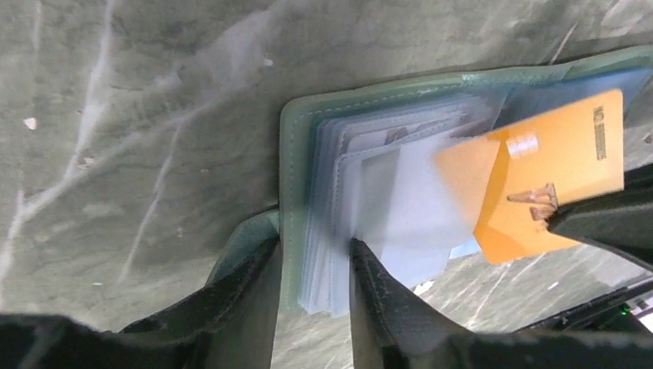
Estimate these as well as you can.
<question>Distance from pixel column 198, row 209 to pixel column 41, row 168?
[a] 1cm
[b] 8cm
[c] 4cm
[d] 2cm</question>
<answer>[c]</answer>
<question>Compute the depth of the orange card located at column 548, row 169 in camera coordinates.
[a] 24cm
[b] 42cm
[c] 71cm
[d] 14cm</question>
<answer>[d]</answer>
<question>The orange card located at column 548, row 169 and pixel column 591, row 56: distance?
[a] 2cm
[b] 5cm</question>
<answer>[b]</answer>
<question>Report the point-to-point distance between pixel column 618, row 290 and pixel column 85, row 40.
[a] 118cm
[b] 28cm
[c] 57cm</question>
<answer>[c]</answer>
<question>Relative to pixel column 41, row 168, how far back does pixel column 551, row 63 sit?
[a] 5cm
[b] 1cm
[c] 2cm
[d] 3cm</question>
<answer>[a]</answer>
